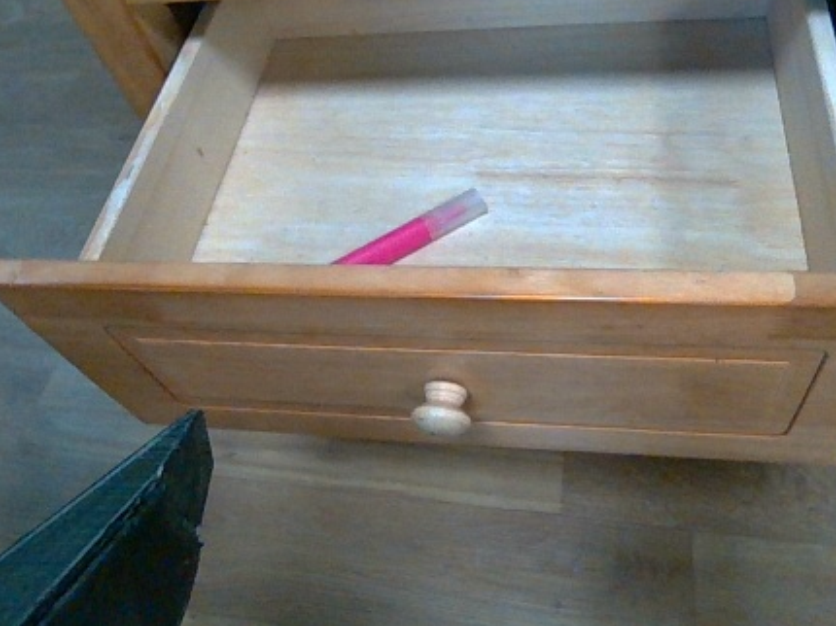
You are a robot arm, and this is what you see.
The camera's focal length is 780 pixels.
<question>closest to fingertips? the pink marker near x=407, y=236 / the drawer near x=488, y=292</question>
<answer>the drawer</answer>
